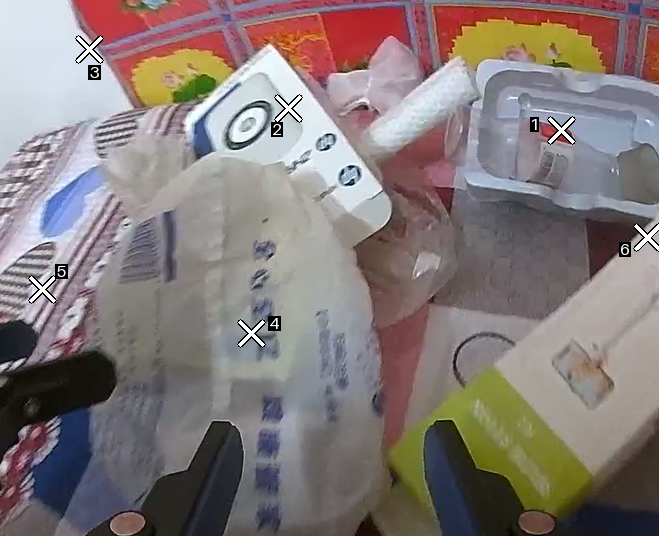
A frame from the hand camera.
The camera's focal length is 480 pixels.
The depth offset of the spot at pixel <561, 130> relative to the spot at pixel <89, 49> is -18.7 cm.
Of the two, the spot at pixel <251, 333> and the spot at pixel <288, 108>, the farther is the spot at pixel <288, 108>.
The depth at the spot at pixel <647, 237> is 15.7 cm.
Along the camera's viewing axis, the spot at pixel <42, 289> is 30.6 cm out.
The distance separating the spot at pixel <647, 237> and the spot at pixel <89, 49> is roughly 47.4 cm.
